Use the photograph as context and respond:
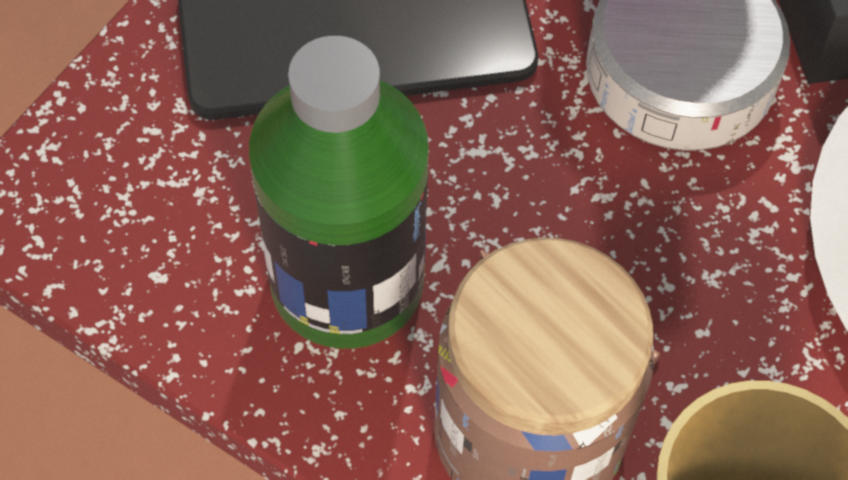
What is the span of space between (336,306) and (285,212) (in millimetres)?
66

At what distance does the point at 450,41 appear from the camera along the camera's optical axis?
687 millimetres

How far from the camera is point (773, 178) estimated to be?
2.183ft

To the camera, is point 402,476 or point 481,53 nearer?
point 402,476

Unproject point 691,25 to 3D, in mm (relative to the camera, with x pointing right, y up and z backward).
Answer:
(115, 92, -660)

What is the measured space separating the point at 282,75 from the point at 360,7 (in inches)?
1.98

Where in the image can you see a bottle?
(341,197)

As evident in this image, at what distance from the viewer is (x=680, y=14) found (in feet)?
2.17

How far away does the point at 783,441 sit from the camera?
52.9 cm

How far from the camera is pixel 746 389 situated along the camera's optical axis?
1.658ft

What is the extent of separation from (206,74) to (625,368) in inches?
10.19

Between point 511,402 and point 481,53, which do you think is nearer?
point 511,402

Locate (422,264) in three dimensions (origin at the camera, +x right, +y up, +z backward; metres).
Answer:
(-0.001, -0.010, -0.610)

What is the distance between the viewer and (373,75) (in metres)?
0.51

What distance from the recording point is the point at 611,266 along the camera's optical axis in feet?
1.74

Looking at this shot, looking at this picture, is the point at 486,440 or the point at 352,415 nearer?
the point at 486,440

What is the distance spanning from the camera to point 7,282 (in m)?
0.64

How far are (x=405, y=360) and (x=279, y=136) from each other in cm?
13.3
